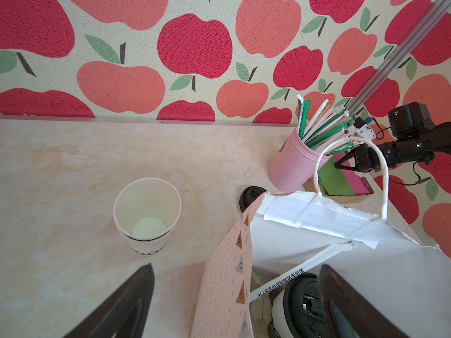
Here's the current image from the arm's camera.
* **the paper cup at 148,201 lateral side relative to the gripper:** left
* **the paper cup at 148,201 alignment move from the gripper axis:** 150 millimetres left, then 110 millimetres down
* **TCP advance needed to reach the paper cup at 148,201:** 202 millimetres
